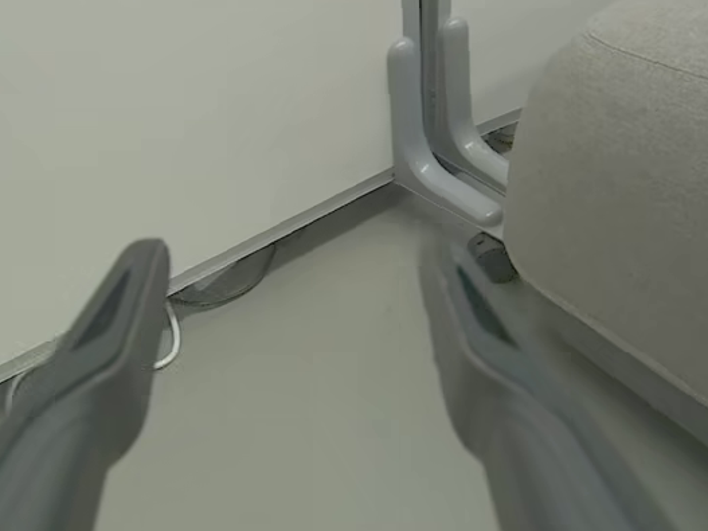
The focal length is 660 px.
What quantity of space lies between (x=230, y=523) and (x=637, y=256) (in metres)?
0.39

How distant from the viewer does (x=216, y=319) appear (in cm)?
75.8

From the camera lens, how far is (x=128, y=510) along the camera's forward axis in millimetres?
587

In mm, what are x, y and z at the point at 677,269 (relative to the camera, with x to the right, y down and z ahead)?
(213, 2, 444)

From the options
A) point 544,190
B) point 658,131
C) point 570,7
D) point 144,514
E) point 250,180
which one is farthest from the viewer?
point 570,7

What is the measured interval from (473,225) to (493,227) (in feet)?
0.13

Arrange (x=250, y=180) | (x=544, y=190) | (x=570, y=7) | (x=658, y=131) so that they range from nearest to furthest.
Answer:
(x=658, y=131) → (x=544, y=190) → (x=250, y=180) → (x=570, y=7)

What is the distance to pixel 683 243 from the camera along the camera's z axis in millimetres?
433

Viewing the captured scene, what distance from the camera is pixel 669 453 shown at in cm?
58.5

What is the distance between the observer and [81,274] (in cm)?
62.5

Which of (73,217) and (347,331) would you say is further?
(347,331)

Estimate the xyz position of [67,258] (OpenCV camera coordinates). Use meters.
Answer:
(-0.271, -0.006, 0.610)

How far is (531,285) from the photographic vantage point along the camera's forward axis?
1.925ft

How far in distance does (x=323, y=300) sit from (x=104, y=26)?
15.01 inches

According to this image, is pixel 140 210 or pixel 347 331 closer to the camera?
pixel 140 210

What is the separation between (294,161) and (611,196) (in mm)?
353

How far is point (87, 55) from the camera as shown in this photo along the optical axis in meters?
0.52

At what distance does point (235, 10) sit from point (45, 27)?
0.17 m

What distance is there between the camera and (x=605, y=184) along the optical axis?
0.47 metres

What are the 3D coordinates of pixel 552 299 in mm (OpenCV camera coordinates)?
(168, 27, 567)

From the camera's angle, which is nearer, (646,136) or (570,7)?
(646,136)

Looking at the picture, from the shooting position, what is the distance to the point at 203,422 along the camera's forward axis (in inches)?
25.64

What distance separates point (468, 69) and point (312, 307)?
1.128 feet
